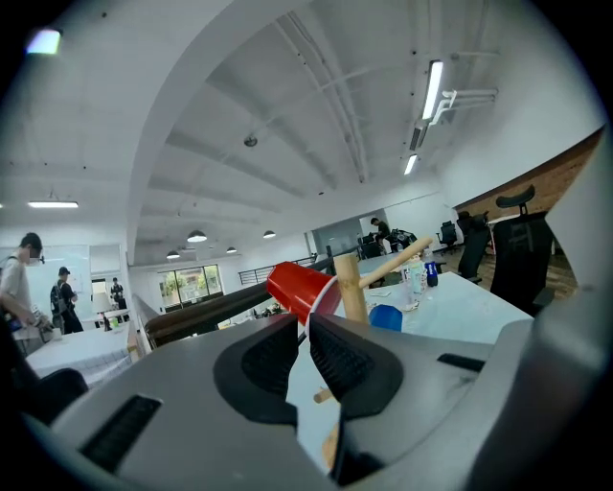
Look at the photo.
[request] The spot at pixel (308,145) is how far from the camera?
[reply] 3.26 meters
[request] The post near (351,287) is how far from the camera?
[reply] 0.13 meters
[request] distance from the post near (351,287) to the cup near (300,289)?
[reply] 0.05 meters
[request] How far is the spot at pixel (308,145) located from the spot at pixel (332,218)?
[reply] 3.13 meters
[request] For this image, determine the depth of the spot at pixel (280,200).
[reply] 5.93 meters
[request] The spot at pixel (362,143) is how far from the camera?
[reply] 3.20 meters
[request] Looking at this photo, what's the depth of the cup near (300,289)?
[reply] 0.15 meters
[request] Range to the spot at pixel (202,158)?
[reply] 2.64 meters
